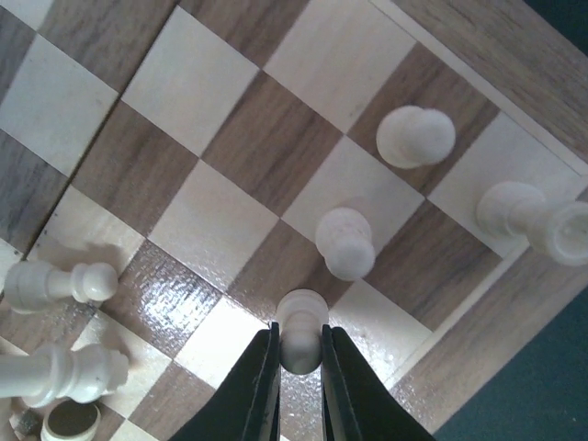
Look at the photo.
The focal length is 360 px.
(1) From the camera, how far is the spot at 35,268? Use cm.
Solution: 10.4 cm.
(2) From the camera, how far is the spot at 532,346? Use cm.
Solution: 13.6 cm.
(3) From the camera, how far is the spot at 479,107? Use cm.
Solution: 9.7 cm.
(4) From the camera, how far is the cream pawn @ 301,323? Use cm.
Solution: 9.2 cm.
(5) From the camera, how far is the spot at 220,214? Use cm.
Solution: 10.8 cm.
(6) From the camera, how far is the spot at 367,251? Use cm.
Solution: 8.1 cm.
